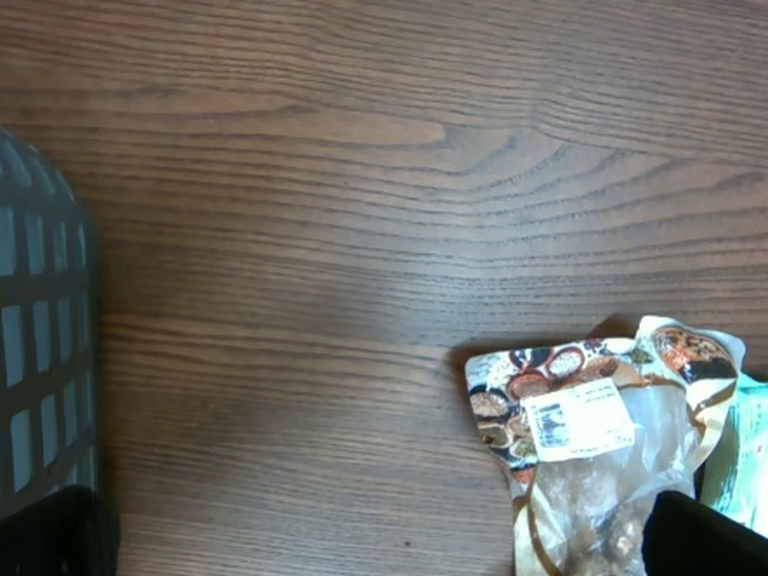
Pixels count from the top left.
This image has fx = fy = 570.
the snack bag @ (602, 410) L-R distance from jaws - 11.5 cm right
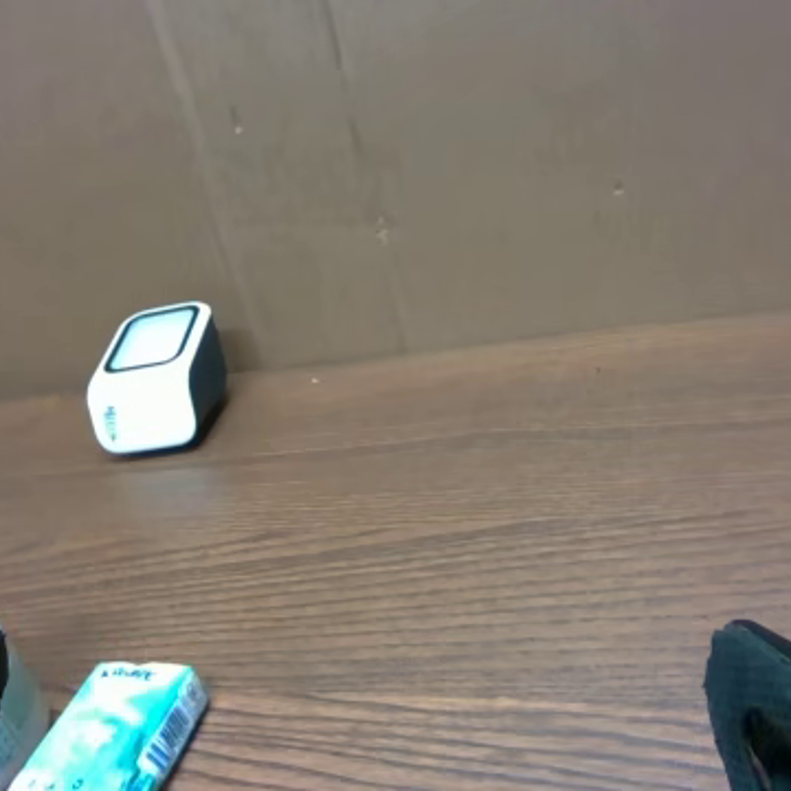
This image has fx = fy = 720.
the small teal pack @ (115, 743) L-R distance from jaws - 10.6 cm left
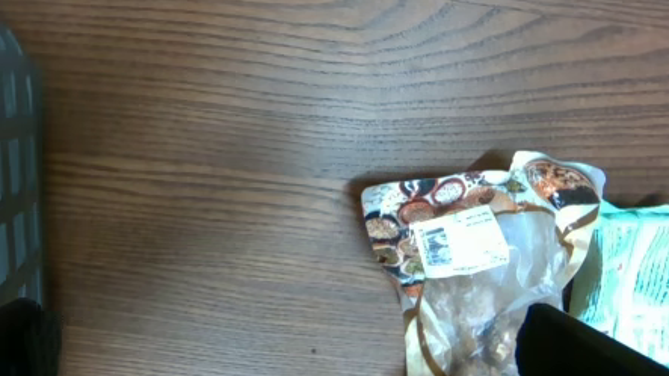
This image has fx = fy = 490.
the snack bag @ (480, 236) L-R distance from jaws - 11.5 cm right
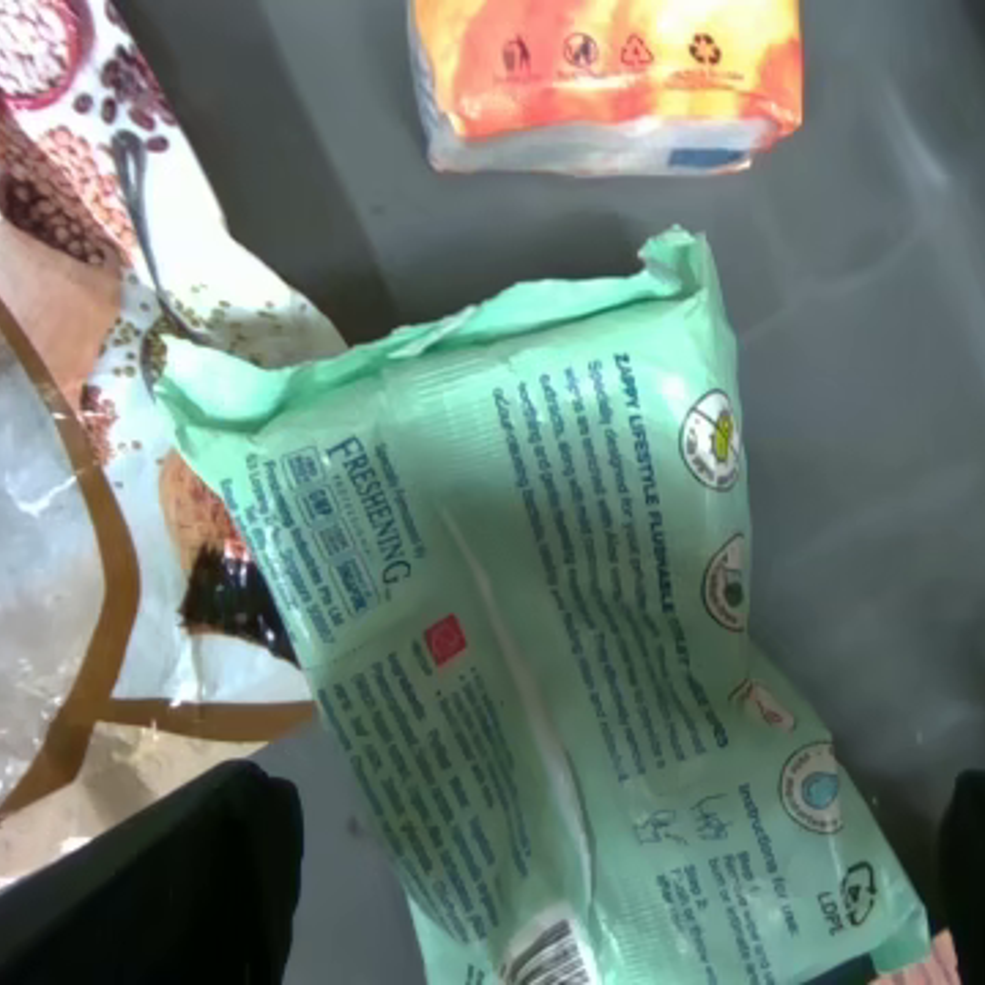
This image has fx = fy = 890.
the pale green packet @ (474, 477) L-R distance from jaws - 1.8 cm left
